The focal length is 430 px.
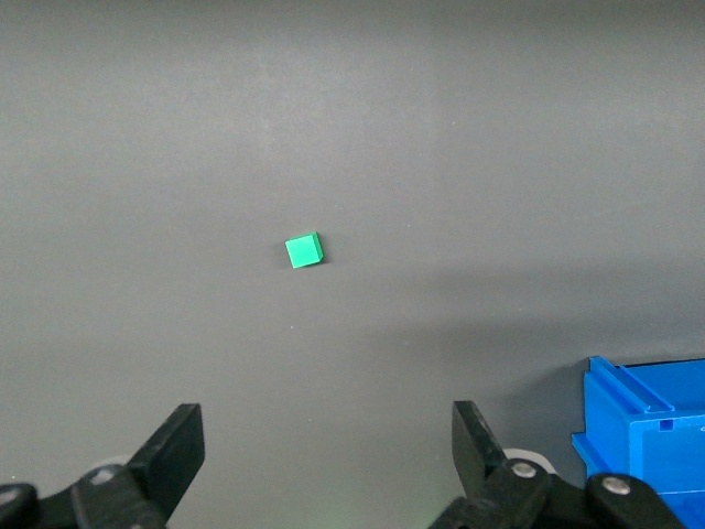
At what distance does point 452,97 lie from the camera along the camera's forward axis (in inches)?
20.14

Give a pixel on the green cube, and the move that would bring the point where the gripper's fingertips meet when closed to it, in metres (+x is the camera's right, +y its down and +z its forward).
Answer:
(304, 251), offset (-0.054, -0.084, 0.369)

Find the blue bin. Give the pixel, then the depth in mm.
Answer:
[644,430], 445 mm

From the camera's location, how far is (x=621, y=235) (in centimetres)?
53.6

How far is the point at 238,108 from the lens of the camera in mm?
529

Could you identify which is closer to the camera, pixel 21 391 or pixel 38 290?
pixel 38 290

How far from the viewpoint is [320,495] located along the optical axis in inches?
25.59

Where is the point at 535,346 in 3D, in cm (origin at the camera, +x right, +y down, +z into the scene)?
(24.4, 10.5, 57.6)

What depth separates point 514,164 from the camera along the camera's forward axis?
0.525 meters

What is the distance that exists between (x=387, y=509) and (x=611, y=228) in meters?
0.514

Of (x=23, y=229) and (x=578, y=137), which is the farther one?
(x=23, y=229)

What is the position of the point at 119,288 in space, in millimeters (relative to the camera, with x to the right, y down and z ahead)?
(-330, 26, 592)

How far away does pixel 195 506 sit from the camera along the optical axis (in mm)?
668

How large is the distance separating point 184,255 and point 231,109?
20.1cm

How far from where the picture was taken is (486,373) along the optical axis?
1.931 ft

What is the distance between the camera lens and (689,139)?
0.506 metres

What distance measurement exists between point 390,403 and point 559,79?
0.470m

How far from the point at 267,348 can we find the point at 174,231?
20.2cm

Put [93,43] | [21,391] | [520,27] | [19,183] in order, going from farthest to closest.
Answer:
[21,391] > [19,183] > [93,43] > [520,27]
